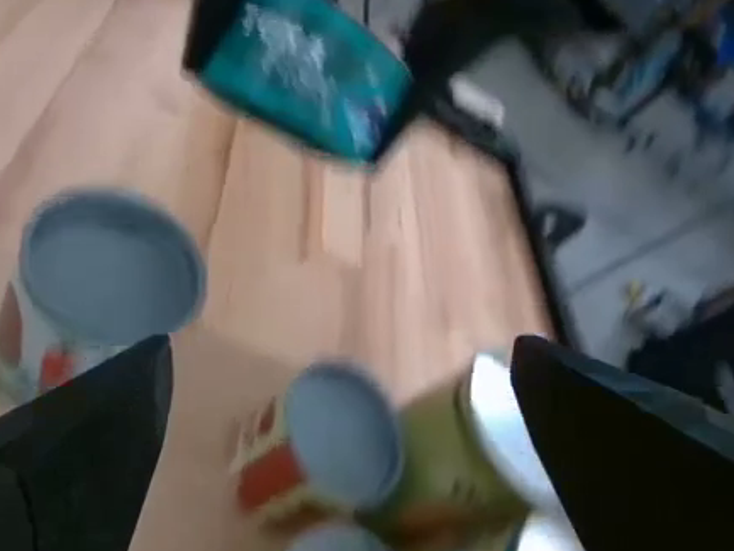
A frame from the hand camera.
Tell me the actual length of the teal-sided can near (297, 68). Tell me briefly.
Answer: Maybe 5.4 cm.
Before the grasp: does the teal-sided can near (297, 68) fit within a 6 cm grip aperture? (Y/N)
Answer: Y
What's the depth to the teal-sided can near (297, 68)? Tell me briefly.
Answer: 14.8 cm from the camera.
